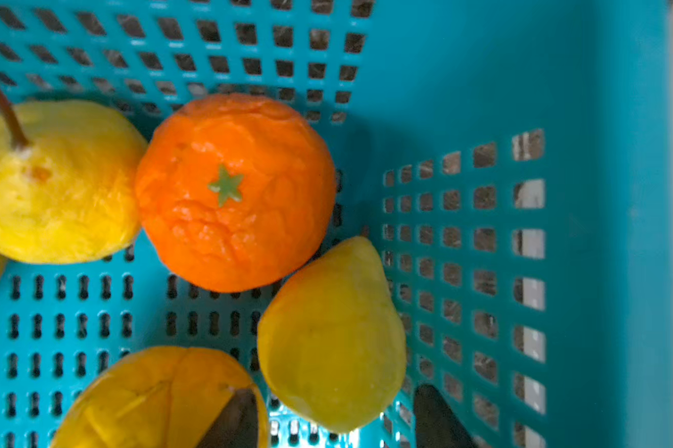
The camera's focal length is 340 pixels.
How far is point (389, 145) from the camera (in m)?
0.14
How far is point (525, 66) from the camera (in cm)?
7.8
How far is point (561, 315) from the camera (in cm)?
7.0
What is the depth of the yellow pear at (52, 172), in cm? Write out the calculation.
Real span: about 4.9 cm
Opposite edges: (50, 264), (54, 101)
Apparent span = sqrt((54 - 50)^2 + (264 - 101)^2) = 163 px
Distance = focal length * real span / apparent span = 340 * 4.9 / 163 = 10.2 cm
